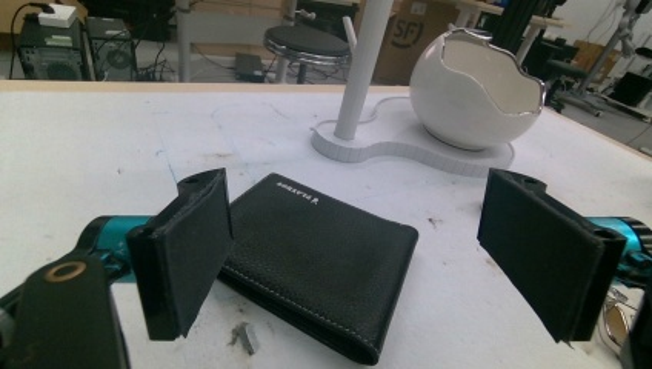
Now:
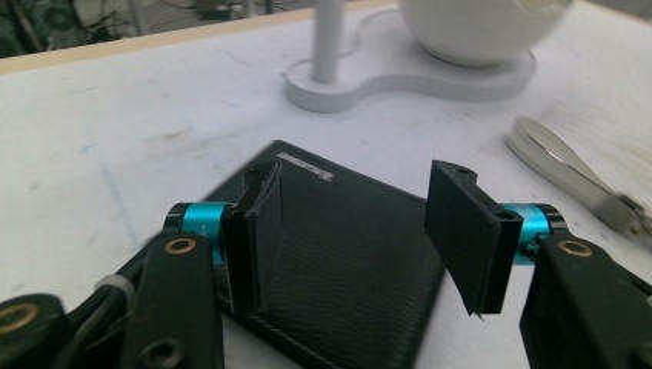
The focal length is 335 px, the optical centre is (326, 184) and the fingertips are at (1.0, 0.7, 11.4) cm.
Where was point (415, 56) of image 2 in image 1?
[419, 133]
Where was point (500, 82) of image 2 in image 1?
[483, 163]
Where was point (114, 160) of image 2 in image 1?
[179, 164]
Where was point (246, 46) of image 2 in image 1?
[286, 104]
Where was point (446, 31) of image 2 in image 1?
[443, 118]
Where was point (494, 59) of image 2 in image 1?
[480, 145]
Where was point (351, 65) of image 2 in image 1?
[366, 130]
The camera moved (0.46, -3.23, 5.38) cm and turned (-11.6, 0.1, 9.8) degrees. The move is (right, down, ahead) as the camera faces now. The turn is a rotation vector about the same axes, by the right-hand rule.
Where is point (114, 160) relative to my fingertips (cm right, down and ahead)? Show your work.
Same point in image 1: (179, 164)
Lens distortion: small
With the camera's turn undone = (179, 164) rotated by (11.6, -0.1, -9.8) degrees = (167, 121)
Parallax in x = 167 - 114 = 53 px
Pixels from centre = 167 - 326 = -159 px
Depth = (focal length × move right - pixels from centre × move ahead) / parallax = (335 × 0.46 - (-159) × 5.38) / 53 = (154.1 - (-855.42)) / 53 = 1009.52 / 53 = 19.0 cm
Right of the camera = (x - centre x) × depth / focal length = (114 - 326) × 19.0 / 335 = -12.0 cm
Down from the camera = (y - centre y) × depth / focal length = (160 - 184) × 19.0 / 335 = -1.4 cm
From the fingertips = (right, down, depth) - fingertips = (-12.0, -1.4, 19.0) - (1.0, 0.7, 11.4) = (-13.0, -2.1, 7.6) cm
Between the fingers? no
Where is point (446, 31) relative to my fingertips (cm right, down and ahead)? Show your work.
Same point in image 1: (443, 118)
Lens distortion: small, but the parallax is too slight for a reliable depth
Depth by eye ≈ 25.2 cm
Right of the camera = (x - centre x) × depth / focal length = (446 - 326) × 25.2 / 335 = 9.0 cm
Down from the camera = (y - centre y) × depth / focal length = (31 - 184) × 25.2 / 335 = -11.5 cm
From the fingertips = (right, down, depth) - fingertips = (9.0, -11.5, 25.2) - (1.0, 0.7, 11.4) = (8.0, -12.2, 13.8) cm
Between the fingers? no
